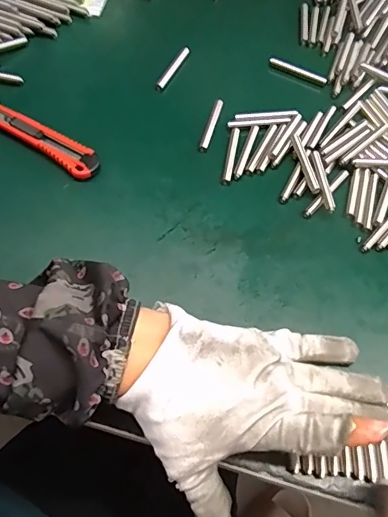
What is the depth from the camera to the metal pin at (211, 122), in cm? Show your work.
Edges: (220, 99), (201, 151)
Real span across the view ≈ 4.8 cm
Span in pixels = √((220 - 201)² + (151 - 99)²) = 55 px
Focal length ≈ 460 px
Distance = focal length · real span / span in pixels = 460 · 4.8 / 55 = 40.1 cm
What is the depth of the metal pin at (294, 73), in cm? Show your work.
Edges: (268, 60), (327, 83)
Real span across the view ≈ 6.1 cm
Span in pixels = √((327 - 268)² + (83 - 60)²) = 63 px
Distance = focal length · real span / span in pixels = 460 · 6.1 / 63 = 44.5 cm
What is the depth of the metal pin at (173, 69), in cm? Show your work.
Edges: (188, 47), (157, 90)
Real span across the view ≈ 4.9 cm
Span in pixels = √((188 - 157)² + (90 - 47)²) = 53 px
Distance = focal length · real span / span in pixels = 460 · 4.9 / 53 = 42.5 cm
